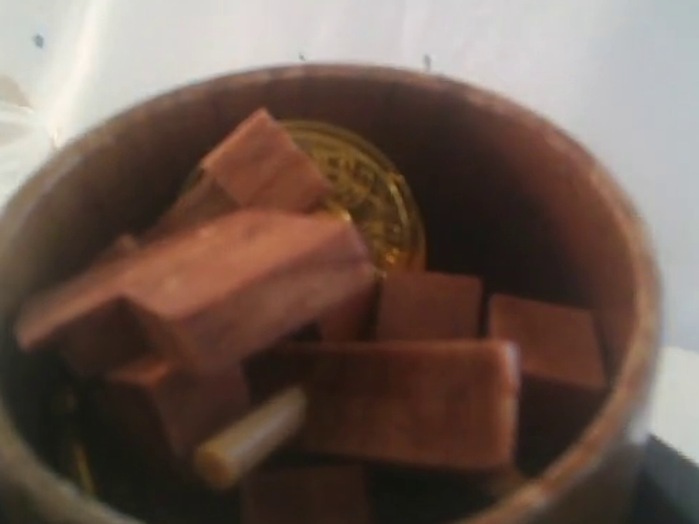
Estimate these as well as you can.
<question>Estimate the true distance between the surface at column 255, row 7 and the surface at column 684, row 240.
(1) 21.2 cm
(2) 55.5 cm
(3) 34.3 cm
(4) 13.1 cm</question>
<answer>(3) 34.3 cm</answer>
<question>Now find how far the surface at column 223, row 9 is from the surface at column 266, row 517.
(1) 51.5 cm
(2) 26.0 cm</question>
<answer>(1) 51.5 cm</answer>
<question>How far does the camera sit from the surface at column 255, row 7?
(1) 30.2 cm
(2) 17.4 cm
(3) 52.3 cm
(4) 90.6 cm</question>
<answer>(3) 52.3 cm</answer>
<question>Quick one: the surface at column 684, row 240 or the surface at column 266, row 517, which is farther out from the camera?
(1) the surface at column 266, row 517
(2) the surface at column 684, row 240</question>
<answer>(2) the surface at column 684, row 240</answer>
<question>Tell me the distance between the camera and the surface at column 590, row 60.
(1) 77.3 cm
(2) 45.8 cm</question>
<answer>(2) 45.8 cm</answer>
<question>Estimate the distance from the camera to the surface at column 695, row 176.
(1) 31.4 cm
(2) 46.1 cm</question>
<answer>(2) 46.1 cm</answer>
